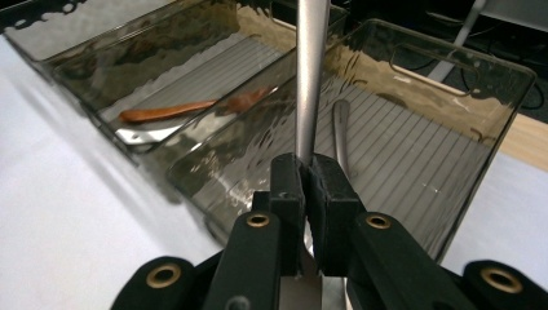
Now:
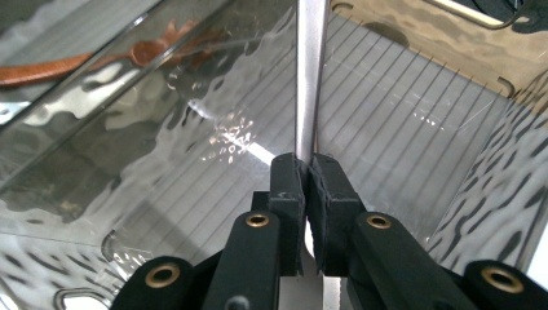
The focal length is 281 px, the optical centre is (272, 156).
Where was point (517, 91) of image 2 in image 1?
[484, 137]
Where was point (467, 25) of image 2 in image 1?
[443, 94]
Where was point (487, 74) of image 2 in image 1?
[462, 125]
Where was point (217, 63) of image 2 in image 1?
[284, 109]
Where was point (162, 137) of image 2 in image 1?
[247, 150]
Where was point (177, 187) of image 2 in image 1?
[250, 188]
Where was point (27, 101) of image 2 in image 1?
[148, 131]
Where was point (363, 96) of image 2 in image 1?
[376, 137]
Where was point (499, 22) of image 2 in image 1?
[463, 92]
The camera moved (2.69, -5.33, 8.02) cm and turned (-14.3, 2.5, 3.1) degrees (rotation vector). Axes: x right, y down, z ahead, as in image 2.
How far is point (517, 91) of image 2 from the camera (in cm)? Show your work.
In image 1: (484, 137)
Lens distortion: small
With the camera's turn undone = (484, 137) rotated by (14.3, -2.5, -3.1) degrees = (473, 54)
Shift in x = 473 - 517 = -44 px
Pixels from centre = 473 - 272 = 201 px
Depth = (focal length * move right - pixels from centre * move ahead) / shift = (281 * 2.69 - 201 * 8.02) / (-44) = (755.89 - 1612.02) / (-44) = -856.13 / (-44) = 19.5 cm
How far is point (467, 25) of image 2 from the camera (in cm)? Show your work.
In image 1: (443, 94)
Lens distortion: small
With the camera's turn undone = (443, 94) rotated by (14.3, -2.5, -3.1) degrees = (436, 7)
Shift in x = 436 - 467 = -31 px
Pixels from centre = 436 - 272 = 164 px
Depth = (focal length * move right - pixels from centre * move ahead) / shift = (281 * 2.69 - 164 * 8.02) / (-31) = (755.89 - 1315.28) / (-31) = -559.39 / (-31) = 18.0 cm
